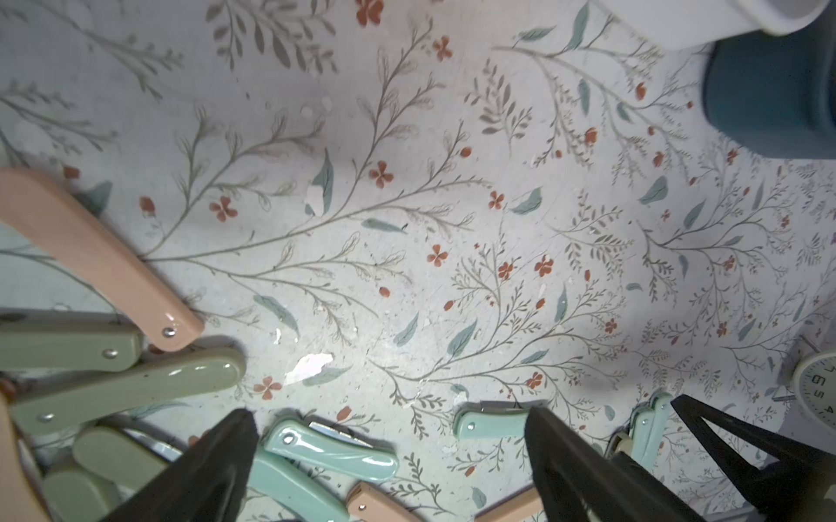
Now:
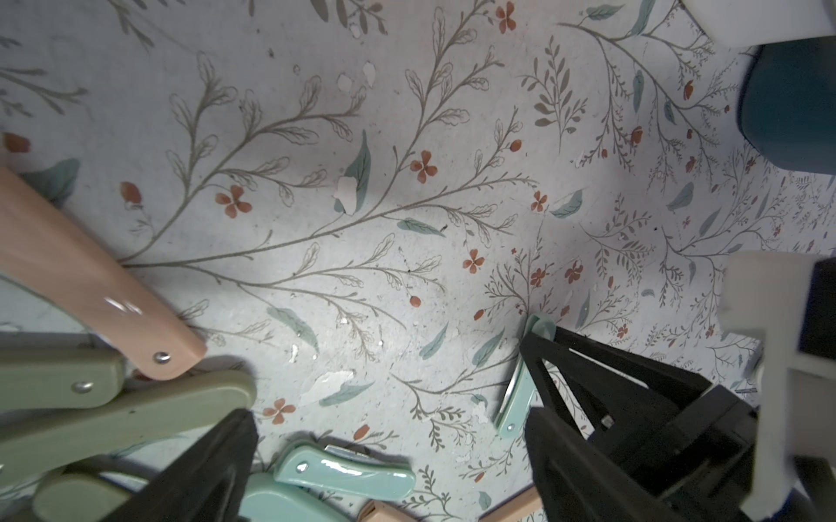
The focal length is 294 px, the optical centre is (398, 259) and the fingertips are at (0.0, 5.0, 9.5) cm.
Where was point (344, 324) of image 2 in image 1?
[320, 311]
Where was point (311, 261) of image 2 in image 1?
[288, 256]
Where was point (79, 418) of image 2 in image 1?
[107, 379]
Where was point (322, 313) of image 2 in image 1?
[300, 301]
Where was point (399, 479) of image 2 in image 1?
[384, 463]
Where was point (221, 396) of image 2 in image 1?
[216, 368]
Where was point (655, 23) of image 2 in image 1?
[591, 37]
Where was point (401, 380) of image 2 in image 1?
[378, 366]
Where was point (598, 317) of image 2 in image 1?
[579, 310]
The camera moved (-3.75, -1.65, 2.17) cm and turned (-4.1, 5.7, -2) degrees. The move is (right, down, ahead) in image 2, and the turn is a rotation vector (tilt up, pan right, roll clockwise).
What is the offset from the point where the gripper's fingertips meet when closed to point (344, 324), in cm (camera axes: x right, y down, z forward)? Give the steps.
In image 1: (320, 311)
Lens distortion: small
Corrected for the turn = (320, 311) rotated by (4.1, -5.7, 2) degrees = (287, 288)
Disparity in x = 287 - 344 = -57 px
Pixels from centre = 287 - 398 = -111 px
Depth = (focal length * move right - pixels from centre * move ahead) / disparity = (294 * (-3.75) - (-111) * 2.17) / (-57) = (-1102.5 - (-240.87)) / (-57) = -861.63 / (-57) = 15.1 cm
Right of the camera ≈ -2.7 cm
Down from the camera ≈ 3.1 cm
Offset = (right, down, depth) - fingertips = (-2.7, 3.1, 15.1) - (0.0, 5.0, 9.5) = (-2.7, -1.9, 5.6) cm
Between the fingers? no
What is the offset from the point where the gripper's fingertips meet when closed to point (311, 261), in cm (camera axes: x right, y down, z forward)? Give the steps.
In image 1: (288, 256)
Lens distortion: small
Corrected for the turn = (288, 256) rotated by (4.1, -5.7, 2) degrees = (253, 230)
Disparity in x = 253 - 311 = -58 px
Pixels from centre = 253 - 398 = -145 px
Depth = (focal length * move right - pixels from centre * move ahead) / disparity = (294 * (-3.75) - (-145) * 2.17) / (-58) = (-1102.5 - (-314.65)) / (-58) = -787.85 / (-58) = 13.6 cm
Right of the camera = (x - centre x) * depth / focal length = (311 - 398) * 13.6 / 294 = -4.0 cm
Down from the camera = (y - centre y) * depth / focal length = (261 - 259) * 13.6 / 294 = 0.1 cm
Offset = (right, down, depth) - fingertips = (-4.0, 0.1, 13.6) - (0.0, 5.0, 9.5) = (-4.0, -4.9, 4.1) cm
Between the fingers? no
